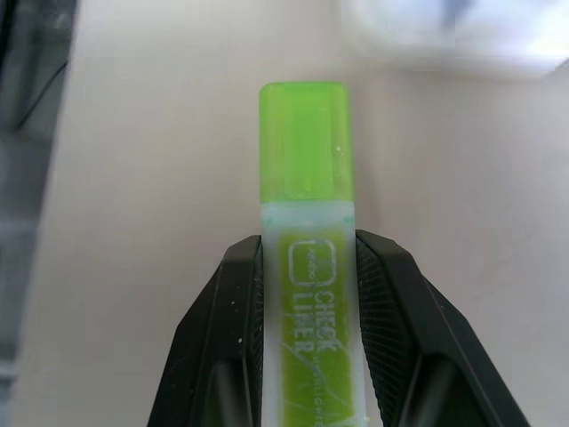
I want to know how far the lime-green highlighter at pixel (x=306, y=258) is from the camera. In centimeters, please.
8.6 centimeters
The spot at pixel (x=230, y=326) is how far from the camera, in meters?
0.063 meters
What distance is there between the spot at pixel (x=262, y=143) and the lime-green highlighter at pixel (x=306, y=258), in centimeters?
3.2 centimeters
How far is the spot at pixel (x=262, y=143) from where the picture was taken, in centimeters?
9.2 centimeters
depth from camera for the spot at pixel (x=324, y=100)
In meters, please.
0.091 meters
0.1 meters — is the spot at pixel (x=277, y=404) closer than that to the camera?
yes
